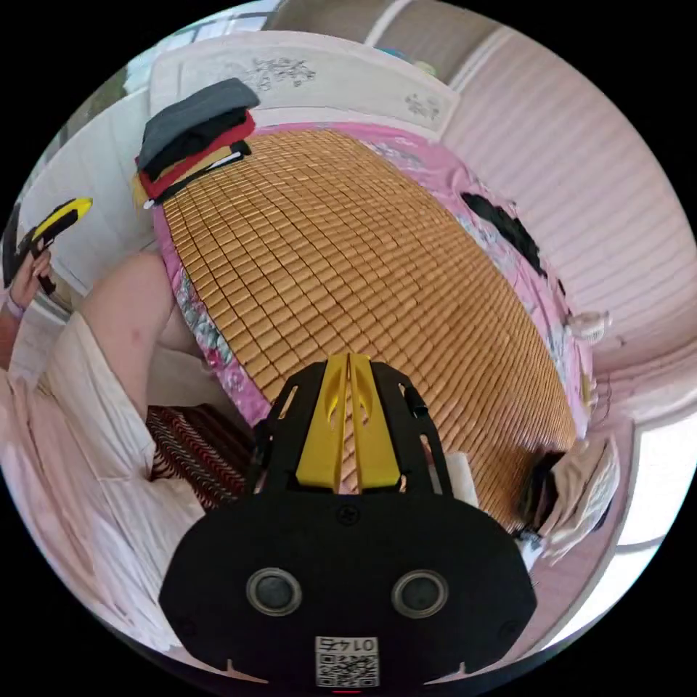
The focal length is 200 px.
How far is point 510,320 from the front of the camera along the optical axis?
0.58 meters

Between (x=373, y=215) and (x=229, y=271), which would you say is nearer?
(x=229, y=271)

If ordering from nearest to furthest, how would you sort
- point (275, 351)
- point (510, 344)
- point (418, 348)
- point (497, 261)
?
point (275, 351), point (418, 348), point (510, 344), point (497, 261)

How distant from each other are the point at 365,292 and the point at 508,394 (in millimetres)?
509

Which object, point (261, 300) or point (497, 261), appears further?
point (497, 261)

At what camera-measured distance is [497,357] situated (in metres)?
0.51

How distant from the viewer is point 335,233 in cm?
45.3

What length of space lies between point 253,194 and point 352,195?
29.8 centimetres

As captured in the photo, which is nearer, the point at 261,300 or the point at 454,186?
the point at 261,300

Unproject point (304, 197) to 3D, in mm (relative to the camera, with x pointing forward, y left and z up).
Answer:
(465, 123, 442)

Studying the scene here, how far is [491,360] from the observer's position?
499 millimetres

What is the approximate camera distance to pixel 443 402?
0.41m

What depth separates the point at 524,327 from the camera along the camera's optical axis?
607 millimetres

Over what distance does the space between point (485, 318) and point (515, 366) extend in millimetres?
190

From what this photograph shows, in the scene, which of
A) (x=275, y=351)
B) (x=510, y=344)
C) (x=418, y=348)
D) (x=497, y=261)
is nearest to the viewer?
(x=275, y=351)

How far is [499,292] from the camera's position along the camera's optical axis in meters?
0.60

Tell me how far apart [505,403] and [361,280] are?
523 millimetres

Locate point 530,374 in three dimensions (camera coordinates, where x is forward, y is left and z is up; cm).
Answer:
(54.8, -64.9, -6.8)

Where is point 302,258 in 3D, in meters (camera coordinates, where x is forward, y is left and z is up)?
(0.409, 0.100, 0.212)

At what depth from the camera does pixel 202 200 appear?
14.95 inches

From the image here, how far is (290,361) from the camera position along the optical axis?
0.35 meters

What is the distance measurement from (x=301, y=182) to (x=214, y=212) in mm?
278

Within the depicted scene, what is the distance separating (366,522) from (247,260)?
466mm
